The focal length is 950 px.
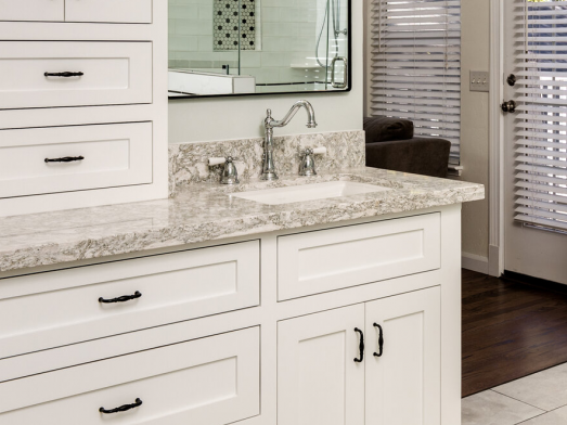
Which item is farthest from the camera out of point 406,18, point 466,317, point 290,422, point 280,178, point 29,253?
point 406,18

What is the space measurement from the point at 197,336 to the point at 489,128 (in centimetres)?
349

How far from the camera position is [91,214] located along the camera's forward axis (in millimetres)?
2419

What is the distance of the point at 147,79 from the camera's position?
256cm

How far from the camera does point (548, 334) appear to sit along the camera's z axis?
169 inches

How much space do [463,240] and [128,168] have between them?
355cm

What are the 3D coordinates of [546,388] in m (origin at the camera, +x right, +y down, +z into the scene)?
(1.01, 0.69, 3.59)

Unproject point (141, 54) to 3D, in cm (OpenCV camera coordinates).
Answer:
(-35, -40, 254)

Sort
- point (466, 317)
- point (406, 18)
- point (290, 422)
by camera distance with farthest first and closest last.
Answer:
point (406, 18) > point (466, 317) > point (290, 422)

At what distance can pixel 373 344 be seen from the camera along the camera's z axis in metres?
2.54

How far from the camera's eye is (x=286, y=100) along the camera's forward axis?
306cm

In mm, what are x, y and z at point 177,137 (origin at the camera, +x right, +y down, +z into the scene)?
(-296, -219, 2885)

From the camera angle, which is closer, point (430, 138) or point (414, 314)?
point (414, 314)

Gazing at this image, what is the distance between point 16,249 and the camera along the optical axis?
6.64 feet

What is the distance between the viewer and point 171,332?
2246 mm

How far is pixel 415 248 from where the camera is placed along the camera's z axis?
2.60 metres

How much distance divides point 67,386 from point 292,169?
114 centimetres

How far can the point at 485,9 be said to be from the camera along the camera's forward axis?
5.29 m

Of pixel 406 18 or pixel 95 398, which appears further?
pixel 406 18

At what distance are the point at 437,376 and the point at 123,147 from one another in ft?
3.41

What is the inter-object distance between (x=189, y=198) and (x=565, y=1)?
2952mm

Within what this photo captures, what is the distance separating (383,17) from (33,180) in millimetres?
4045

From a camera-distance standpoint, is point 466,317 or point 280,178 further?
point 466,317
